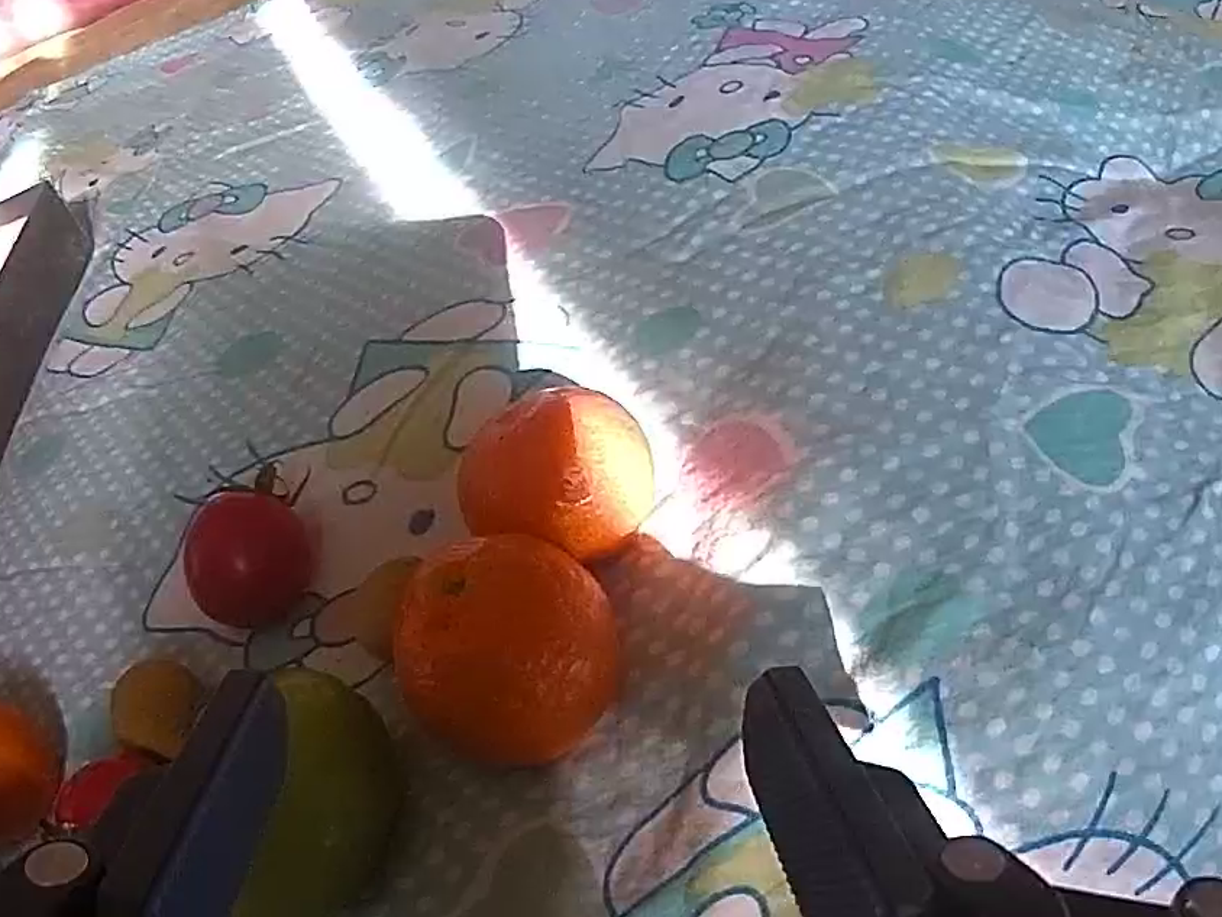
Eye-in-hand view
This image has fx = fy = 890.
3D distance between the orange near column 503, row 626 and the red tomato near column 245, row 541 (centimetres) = 8.0
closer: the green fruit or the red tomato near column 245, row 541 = green fruit
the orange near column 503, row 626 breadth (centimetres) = 3.8
